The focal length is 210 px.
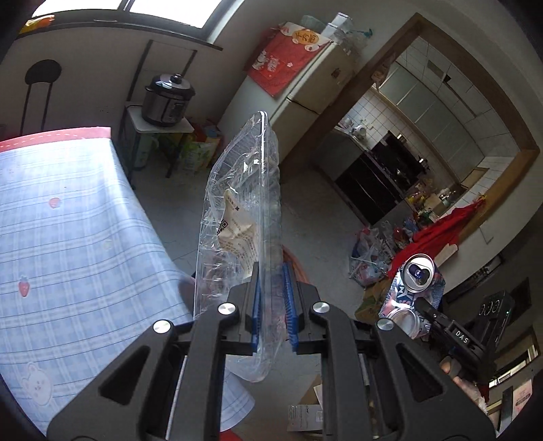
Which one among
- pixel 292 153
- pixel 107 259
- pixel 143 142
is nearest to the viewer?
pixel 107 259

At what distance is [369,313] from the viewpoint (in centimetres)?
150.1

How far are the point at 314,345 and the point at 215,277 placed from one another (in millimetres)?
96

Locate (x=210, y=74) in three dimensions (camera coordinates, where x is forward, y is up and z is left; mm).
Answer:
(1222, 1054, 455)

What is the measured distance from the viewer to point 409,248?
1.55 m

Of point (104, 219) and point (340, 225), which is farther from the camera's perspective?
point (340, 225)

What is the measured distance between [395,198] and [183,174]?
2.71m

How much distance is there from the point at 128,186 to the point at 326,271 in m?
1.69

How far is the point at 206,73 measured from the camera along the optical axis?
1.20 m

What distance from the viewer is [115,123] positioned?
1015 mm

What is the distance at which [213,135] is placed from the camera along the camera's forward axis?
58.00 inches

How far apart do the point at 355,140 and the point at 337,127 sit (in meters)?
0.54

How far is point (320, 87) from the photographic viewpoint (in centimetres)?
119.7

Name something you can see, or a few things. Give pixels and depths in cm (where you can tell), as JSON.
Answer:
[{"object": "blue checked cloth", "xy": [68, 237]}, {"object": "pressure cooker", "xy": [168, 98], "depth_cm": 83.6}, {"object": "clear plastic food tray", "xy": [238, 204]}]

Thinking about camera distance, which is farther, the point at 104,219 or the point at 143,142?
the point at 143,142

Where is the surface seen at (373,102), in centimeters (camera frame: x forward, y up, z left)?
(286.3, 197.0, -171.9)

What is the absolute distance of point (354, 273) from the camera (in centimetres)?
189.2

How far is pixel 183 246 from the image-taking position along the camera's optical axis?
1.12 m
